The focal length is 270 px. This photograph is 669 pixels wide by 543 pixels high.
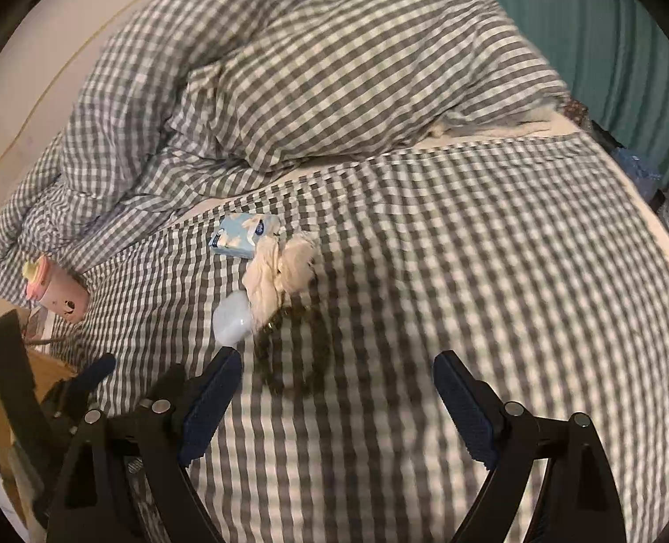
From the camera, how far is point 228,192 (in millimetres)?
342

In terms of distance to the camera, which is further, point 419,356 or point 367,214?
point 367,214

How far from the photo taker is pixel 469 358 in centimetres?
17.7

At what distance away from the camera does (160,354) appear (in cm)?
24.9

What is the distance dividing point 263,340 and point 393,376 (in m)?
0.117

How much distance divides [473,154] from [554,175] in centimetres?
10.5

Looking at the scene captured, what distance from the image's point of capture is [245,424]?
0.192 metres

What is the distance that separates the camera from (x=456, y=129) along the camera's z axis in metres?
0.289

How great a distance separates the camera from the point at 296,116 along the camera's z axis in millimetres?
244

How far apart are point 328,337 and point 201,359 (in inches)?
5.15

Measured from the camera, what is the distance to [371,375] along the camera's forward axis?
0.190 meters

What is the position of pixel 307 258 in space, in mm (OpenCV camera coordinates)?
(-21, -10, 206)

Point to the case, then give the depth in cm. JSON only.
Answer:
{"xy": [232, 321], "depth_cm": 22.3}

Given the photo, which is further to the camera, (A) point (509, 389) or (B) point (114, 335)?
(B) point (114, 335)

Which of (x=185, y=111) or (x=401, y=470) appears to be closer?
(x=401, y=470)

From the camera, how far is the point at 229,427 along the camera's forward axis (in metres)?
0.193

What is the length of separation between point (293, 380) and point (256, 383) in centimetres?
3.4

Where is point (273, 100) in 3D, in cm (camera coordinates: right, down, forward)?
(-6.2, -17.5, 23.2)
